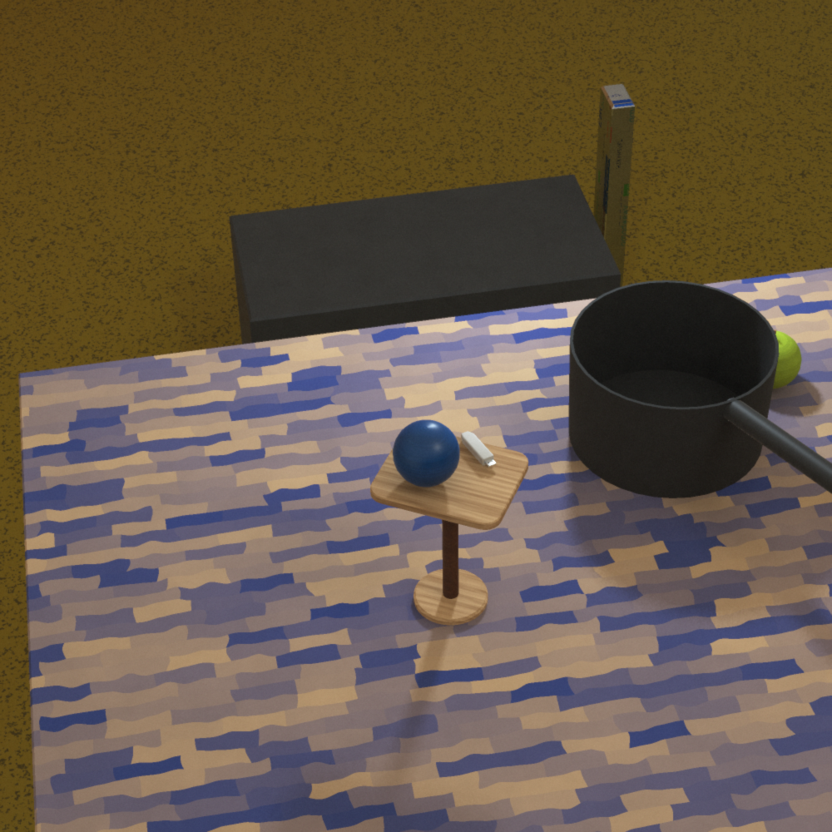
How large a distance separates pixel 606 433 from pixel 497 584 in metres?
0.185

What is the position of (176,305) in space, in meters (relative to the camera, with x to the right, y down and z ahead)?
(-0.468, -0.216, 3.553)

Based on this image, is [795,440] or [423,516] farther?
[423,516]

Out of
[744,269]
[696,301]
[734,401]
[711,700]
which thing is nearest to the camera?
[711,700]

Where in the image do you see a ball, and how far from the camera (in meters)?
[426, 453], 1.500 meters

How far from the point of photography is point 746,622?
1.623 m

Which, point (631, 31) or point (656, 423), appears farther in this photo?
point (631, 31)

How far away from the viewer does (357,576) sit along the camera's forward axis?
167.5 cm

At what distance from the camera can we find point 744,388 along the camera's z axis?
1841 millimetres

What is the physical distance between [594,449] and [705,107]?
8.137ft

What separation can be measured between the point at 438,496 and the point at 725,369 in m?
0.455

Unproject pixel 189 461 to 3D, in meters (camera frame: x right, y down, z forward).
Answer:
(-0.225, 0.045, 1.800)

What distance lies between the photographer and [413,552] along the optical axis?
169.7cm

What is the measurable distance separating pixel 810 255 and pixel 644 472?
6.656 ft

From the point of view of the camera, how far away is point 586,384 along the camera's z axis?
5.639 ft

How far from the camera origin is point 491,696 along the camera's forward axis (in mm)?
1563

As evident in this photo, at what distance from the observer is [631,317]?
184.1 cm

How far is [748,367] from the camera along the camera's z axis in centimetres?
182.3
